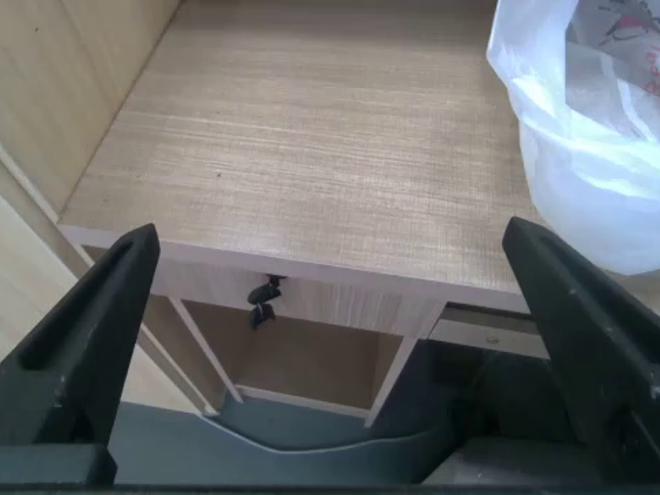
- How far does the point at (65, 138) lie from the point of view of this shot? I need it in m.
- It's about 0.304 meters away.
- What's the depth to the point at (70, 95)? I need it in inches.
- About 12.0 inches from the camera.
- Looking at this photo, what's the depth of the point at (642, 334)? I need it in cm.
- Its depth is about 9.2 centimeters.
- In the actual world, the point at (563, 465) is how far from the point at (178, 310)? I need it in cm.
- Best guess: 70.9 centimeters.
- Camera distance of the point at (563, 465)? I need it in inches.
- 31.1 inches.
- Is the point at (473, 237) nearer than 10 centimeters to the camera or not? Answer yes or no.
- no
